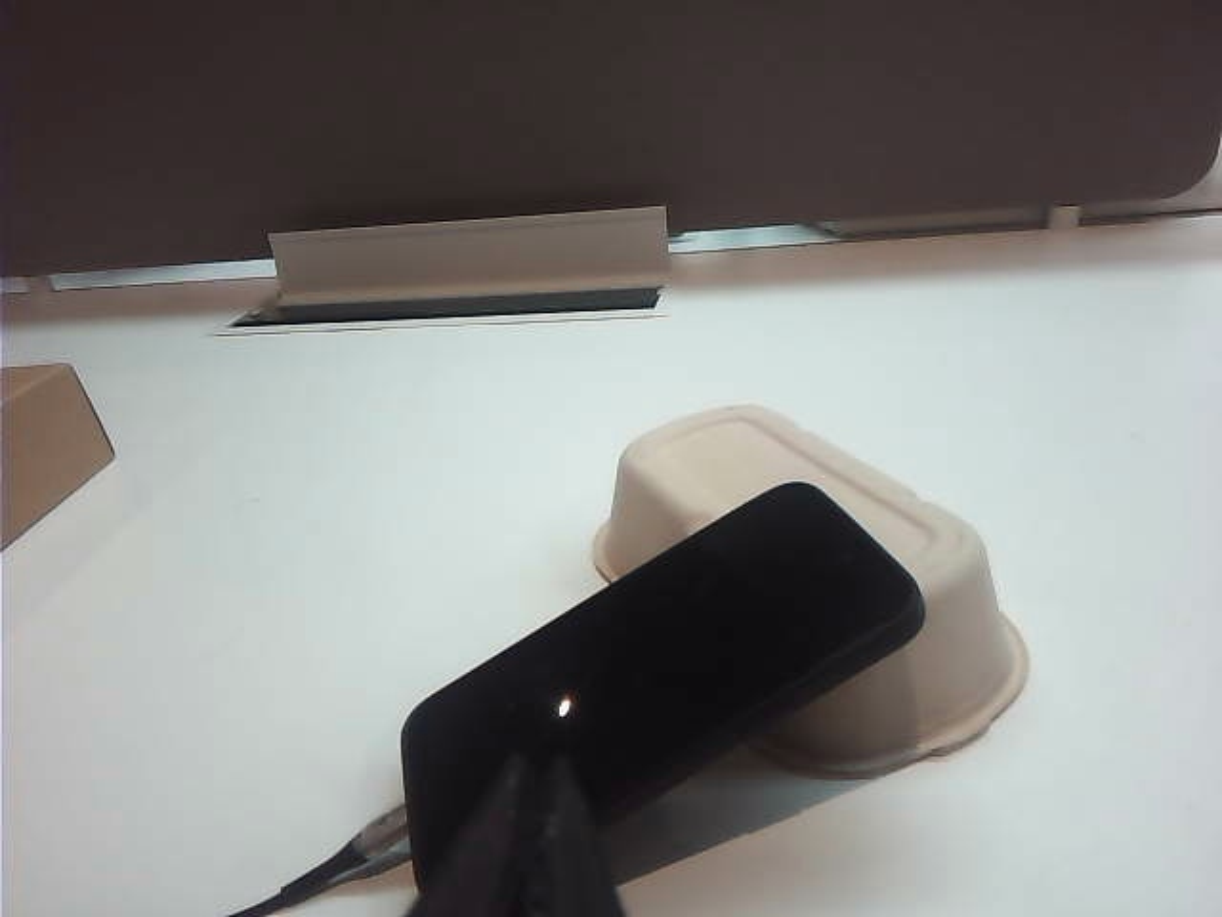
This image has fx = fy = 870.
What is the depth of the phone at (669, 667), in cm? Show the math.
Physical size ≈ 16.3 cm
Endpoints: (408, 827), (875, 542)
Apparent size = √((875 − 408)² + (827 − 542)²) = 547 px
Distance = focal length × physical size ÷ apparent size = 870 × 16.3 ÷ 547 = 25.9 cm
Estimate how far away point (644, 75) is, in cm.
69.0
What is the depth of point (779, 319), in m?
0.624
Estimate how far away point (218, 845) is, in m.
0.285
